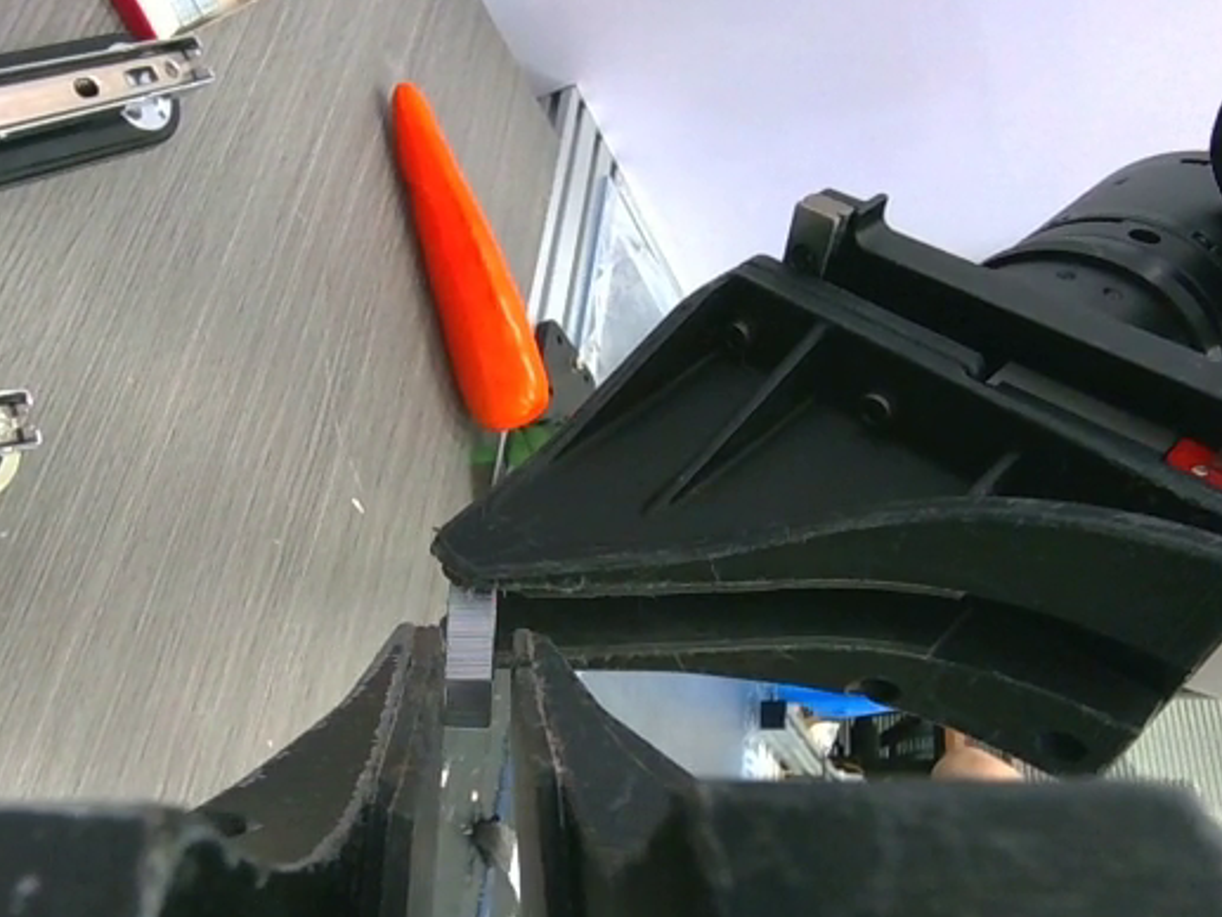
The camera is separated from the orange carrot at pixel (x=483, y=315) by 464mm.
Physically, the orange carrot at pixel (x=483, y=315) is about 176mm in length.
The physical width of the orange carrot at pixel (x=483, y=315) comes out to 37mm.
